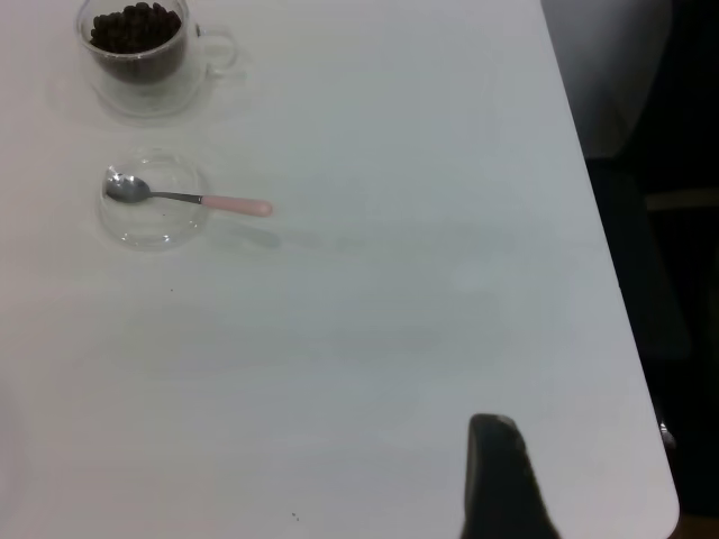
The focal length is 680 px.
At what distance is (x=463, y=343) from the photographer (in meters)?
0.488

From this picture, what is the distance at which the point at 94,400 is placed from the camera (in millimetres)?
458

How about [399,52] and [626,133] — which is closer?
[399,52]

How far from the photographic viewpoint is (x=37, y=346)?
474 millimetres

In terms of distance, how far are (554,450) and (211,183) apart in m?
0.323

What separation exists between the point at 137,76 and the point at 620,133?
716mm

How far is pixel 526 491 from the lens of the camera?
9.7 cm

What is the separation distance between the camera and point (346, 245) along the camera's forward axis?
1.714 feet

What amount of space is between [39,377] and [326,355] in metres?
0.193

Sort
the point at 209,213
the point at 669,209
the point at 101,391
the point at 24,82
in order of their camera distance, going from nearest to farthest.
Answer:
the point at 101,391
the point at 209,213
the point at 24,82
the point at 669,209

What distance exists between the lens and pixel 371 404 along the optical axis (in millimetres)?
464

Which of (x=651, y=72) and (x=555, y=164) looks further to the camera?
(x=651, y=72)

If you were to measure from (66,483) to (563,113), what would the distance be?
477mm

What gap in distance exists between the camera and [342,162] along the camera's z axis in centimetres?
56.0

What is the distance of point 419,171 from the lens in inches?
21.99

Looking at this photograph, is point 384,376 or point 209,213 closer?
point 384,376

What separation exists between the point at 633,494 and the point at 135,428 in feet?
1.064

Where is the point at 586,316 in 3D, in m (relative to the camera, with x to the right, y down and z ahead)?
(0.170, 0.030, 0.501)

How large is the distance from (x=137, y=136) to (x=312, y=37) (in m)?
0.184

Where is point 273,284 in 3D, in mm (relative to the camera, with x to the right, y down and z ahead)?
(-59, 7, 505)

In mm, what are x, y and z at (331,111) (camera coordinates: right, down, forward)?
(-19, -140, 585)

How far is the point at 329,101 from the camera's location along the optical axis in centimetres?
58.9

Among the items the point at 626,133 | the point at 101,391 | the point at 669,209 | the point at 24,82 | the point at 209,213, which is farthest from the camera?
the point at 626,133
